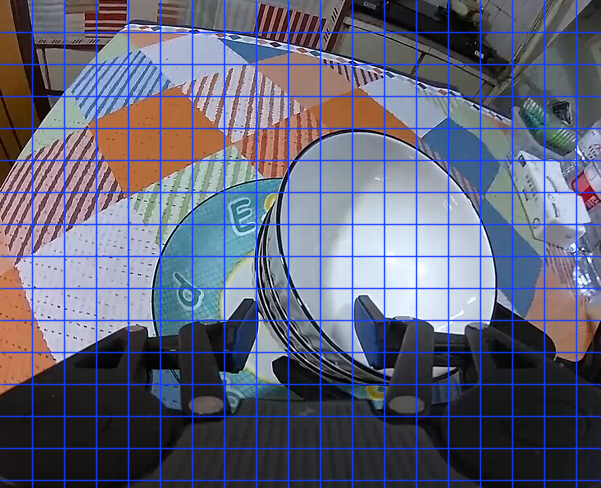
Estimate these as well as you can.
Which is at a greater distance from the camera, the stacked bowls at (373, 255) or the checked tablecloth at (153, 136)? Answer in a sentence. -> The checked tablecloth sits farther back.
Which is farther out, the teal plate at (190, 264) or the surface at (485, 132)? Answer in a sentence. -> The surface at (485, 132) lies farther out.
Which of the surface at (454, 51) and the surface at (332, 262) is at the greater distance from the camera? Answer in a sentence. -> The surface at (454, 51) lies farther out.
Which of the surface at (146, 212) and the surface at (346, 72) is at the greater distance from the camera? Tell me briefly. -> The surface at (346, 72).
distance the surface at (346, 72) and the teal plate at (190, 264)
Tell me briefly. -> Somewhere around 41.9 centimeters.
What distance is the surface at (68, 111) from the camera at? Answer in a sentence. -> The depth is 30.9 centimeters.
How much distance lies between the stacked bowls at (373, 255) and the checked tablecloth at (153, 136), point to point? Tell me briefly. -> 26.4 centimeters
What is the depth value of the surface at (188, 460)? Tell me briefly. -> About 4.6 centimeters.
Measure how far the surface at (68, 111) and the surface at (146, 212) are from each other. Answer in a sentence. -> The distance is about 18.9 centimeters.
